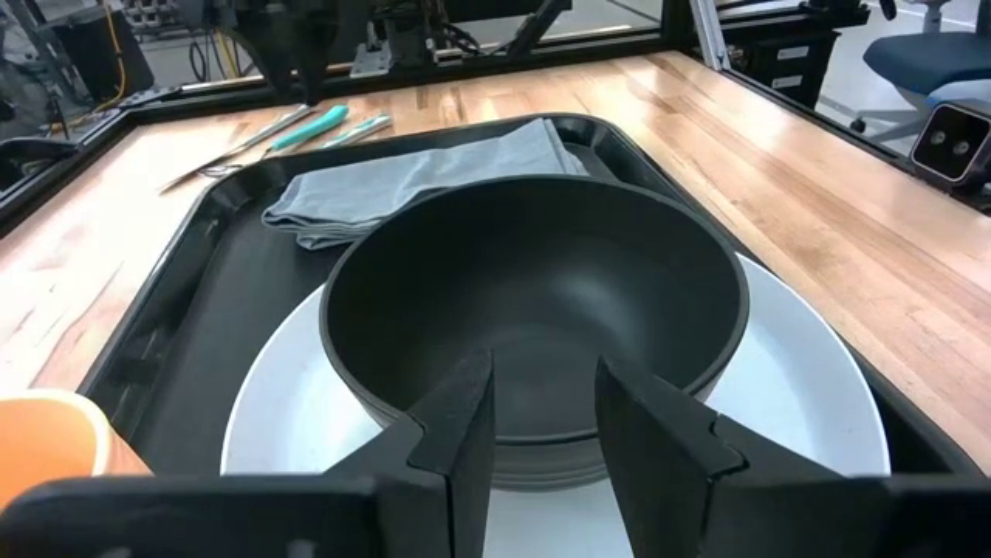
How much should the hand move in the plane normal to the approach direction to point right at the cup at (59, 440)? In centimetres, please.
left by 14.0 cm; down by 3.8 cm
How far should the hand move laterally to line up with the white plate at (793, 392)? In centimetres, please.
right by 11.2 cm
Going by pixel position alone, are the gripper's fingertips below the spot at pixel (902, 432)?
nope
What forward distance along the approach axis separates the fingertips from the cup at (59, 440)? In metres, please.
0.025 m
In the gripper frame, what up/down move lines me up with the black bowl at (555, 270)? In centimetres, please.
down by 2.4 cm
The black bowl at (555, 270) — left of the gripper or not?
nope
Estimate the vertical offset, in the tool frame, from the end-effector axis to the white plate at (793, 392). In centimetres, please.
down by 5.9 cm
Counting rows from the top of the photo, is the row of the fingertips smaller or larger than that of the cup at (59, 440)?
smaller
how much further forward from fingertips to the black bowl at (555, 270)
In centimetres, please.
14.2 cm
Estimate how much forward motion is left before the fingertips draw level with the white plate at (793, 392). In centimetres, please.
8.4 cm
